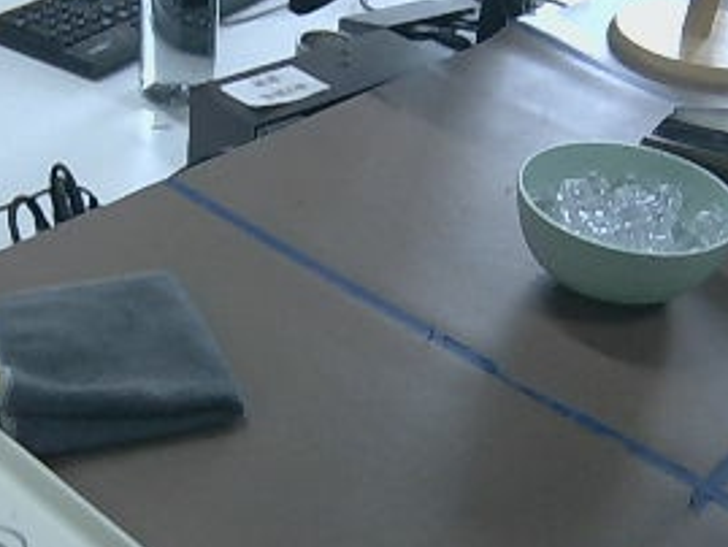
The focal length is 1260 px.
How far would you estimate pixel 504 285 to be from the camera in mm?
763

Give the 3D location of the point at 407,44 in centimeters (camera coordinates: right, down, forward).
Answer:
(3.9, -20.5, 114.6)

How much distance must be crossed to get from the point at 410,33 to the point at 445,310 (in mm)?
551

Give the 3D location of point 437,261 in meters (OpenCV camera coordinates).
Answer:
(0.045, -0.007, 0.775)

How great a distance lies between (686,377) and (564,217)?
12.8cm

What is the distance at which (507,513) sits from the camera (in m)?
0.594

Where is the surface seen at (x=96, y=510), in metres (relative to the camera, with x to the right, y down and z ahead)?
(-0.122, 0.108, 0.567)

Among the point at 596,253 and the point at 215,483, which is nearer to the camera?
the point at 215,483

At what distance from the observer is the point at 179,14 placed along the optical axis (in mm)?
1099

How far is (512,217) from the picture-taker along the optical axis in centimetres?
83.0

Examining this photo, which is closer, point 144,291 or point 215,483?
point 215,483

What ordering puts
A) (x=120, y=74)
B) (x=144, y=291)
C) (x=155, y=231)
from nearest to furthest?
(x=144, y=291)
(x=155, y=231)
(x=120, y=74)

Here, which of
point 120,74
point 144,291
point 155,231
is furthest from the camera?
point 120,74

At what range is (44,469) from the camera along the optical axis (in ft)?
1.845

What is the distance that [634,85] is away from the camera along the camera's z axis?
1032 millimetres

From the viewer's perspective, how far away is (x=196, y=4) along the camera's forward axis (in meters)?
1.100

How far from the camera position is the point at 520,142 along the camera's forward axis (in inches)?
36.47

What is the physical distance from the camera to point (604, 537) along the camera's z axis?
58.7 centimetres

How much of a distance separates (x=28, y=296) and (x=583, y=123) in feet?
1.535

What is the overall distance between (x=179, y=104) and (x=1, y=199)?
0.709 feet

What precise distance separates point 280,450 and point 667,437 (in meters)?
0.205

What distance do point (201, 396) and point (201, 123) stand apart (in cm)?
45.2
